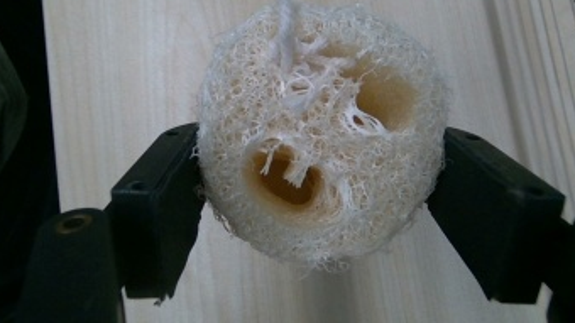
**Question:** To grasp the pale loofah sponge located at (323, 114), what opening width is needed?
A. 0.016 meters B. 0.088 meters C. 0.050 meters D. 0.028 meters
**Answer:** C

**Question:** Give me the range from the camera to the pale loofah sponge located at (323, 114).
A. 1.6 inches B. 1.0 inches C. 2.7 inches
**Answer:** C

